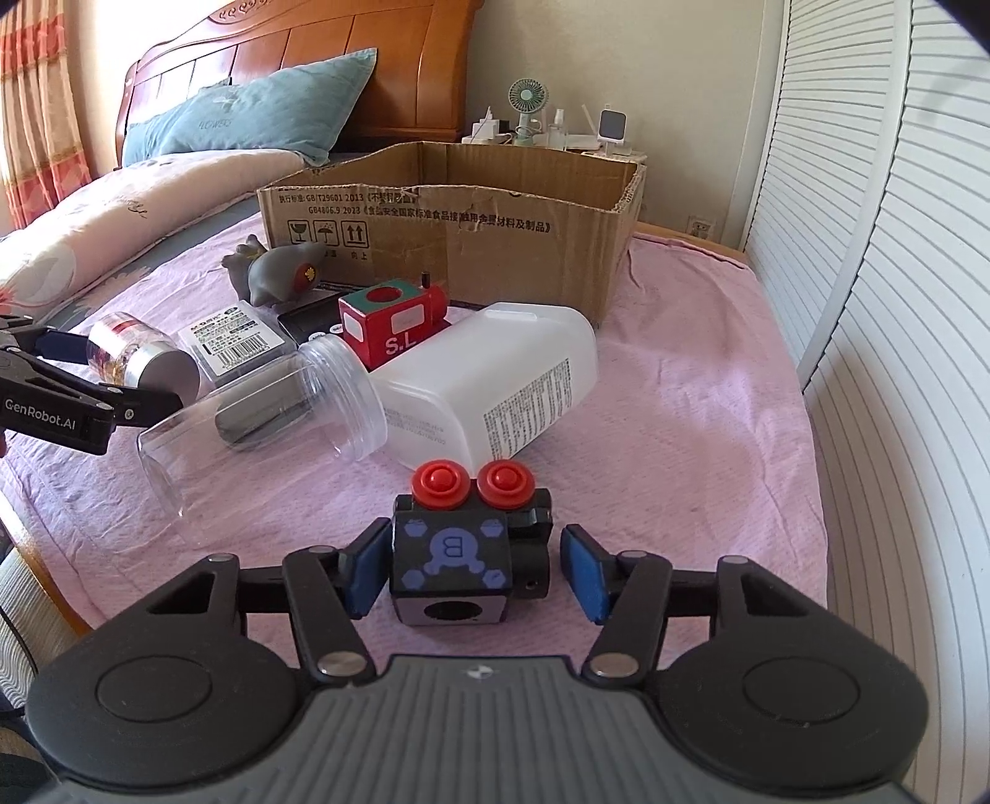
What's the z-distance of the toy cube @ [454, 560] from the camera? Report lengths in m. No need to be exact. 0.12 metres
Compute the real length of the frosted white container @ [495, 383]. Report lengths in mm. 101 millimetres
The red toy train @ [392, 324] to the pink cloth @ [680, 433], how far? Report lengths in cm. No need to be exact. 15 centimetres
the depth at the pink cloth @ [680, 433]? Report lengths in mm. 212 millimetres
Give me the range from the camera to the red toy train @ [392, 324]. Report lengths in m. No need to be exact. 0.20 metres
